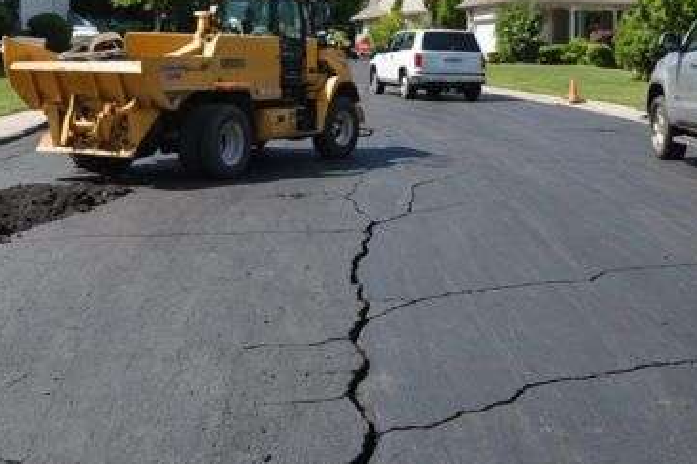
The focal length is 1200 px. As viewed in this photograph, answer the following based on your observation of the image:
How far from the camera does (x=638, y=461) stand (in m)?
4.67

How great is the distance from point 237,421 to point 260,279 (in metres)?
2.86

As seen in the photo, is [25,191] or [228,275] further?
[25,191]

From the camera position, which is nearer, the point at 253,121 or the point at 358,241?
the point at 358,241

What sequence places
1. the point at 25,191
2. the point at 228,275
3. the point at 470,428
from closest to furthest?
the point at 470,428
the point at 228,275
the point at 25,191

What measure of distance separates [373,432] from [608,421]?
1.00 meters

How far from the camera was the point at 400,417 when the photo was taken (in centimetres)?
516

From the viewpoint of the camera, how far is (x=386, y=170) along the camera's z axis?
14.2 meters

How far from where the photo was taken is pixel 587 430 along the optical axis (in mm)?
5002

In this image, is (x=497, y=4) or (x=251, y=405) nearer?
(x=251, y=405)

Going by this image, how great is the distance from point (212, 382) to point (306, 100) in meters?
9.86

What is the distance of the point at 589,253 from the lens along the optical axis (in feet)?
29.0

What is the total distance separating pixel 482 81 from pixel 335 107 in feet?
48.4

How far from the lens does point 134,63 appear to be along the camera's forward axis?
40.4 ft

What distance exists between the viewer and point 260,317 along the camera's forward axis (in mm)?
6892

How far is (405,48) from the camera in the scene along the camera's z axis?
102ft

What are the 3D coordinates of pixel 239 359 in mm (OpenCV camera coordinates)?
(-545, 638, 6035)

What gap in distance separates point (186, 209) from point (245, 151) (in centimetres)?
273

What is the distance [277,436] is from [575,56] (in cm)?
5109

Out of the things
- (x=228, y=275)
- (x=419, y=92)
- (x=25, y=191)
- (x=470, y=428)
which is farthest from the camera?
(x=419, y=92)

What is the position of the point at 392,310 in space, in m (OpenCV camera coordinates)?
(0.26, 0.46, 7.07)

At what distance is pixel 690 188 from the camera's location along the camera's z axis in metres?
12.5

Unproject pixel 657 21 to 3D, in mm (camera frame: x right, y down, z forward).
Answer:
(9673, -6570, 37427)
